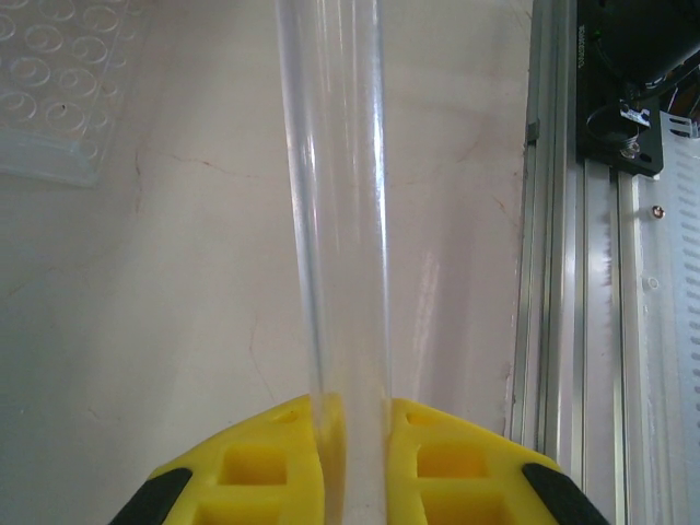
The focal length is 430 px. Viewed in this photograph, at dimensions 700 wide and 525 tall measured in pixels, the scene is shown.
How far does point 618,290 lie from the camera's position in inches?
11.16

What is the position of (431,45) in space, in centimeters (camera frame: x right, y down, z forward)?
(5.7, -15.3, 30.3)

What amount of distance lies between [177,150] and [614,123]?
0.969ft

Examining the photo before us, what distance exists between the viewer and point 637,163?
0.31 metres

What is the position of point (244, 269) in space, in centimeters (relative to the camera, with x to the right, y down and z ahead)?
(-5.4, 0.4, 22.1)

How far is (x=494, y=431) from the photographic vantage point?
23.1cm

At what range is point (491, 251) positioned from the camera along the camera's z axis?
0.27 meters

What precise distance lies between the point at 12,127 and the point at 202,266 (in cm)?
11.4

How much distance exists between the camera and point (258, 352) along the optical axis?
211 millimetres

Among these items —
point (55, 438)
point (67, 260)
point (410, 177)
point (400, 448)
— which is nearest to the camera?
point (400, 448)

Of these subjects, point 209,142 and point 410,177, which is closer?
point 209,142

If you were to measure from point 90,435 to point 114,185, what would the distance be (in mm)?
118

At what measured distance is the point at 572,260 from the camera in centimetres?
28.0

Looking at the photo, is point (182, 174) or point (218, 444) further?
point (182, 174)

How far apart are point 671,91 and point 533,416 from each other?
309mm

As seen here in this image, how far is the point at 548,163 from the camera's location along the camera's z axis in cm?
30.2

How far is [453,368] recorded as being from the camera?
0.23 metres
